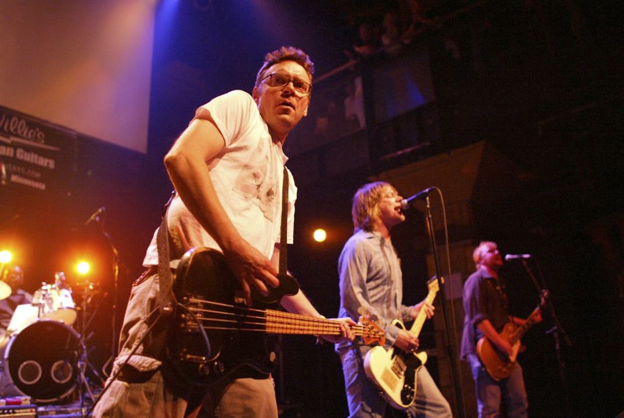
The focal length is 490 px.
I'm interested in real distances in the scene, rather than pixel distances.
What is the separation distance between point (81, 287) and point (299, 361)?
4.85 metres

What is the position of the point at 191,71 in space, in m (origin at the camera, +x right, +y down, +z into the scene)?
(-2.79, -3.17, 11.35)

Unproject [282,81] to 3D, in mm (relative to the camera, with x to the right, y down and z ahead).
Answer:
(-144, -628, 2424)

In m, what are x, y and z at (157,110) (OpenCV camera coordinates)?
(-3.55, -2.25, 11.27)

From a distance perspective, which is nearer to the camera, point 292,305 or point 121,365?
point 121,365

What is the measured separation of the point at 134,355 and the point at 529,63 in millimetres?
10035

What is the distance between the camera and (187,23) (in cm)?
1055

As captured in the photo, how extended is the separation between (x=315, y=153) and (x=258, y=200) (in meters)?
10.9

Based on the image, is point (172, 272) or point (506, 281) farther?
point (506, 281)

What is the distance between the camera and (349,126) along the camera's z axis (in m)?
12.5

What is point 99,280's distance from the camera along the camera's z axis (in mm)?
9469

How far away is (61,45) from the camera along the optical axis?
26.4ft

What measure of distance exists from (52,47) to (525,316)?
10230 mm

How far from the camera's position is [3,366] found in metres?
6.34

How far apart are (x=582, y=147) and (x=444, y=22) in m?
4.03

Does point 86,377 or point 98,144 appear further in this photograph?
point 98,144

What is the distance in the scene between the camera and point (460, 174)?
408 inches

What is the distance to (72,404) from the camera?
7414 millimetres

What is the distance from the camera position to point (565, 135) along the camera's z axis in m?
9.54

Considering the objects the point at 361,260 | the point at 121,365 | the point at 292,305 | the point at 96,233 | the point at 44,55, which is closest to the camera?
the point at 121,365

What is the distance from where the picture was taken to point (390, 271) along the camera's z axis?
4348mm

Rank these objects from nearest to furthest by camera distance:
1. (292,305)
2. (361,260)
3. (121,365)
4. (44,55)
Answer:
(121,365), (292,305), (361,260), (44,55)

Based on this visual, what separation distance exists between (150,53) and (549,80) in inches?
302
